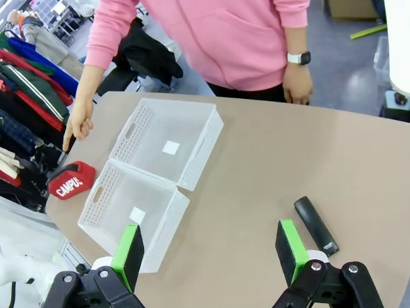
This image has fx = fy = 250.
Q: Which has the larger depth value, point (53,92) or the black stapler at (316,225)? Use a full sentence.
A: Of point (53,92) and the black stapler at (316,225), the more remote from the camera is point (53,92).
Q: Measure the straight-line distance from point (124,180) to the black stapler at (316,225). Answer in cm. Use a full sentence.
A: The straight-line distance between point (124,180) and the black stapler at (316,225) is 55.1 centimeters.
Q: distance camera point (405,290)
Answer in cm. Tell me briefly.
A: Looking through the camera, point (405,290) is about 28.9 centimeters away.
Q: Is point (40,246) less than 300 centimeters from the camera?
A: yes
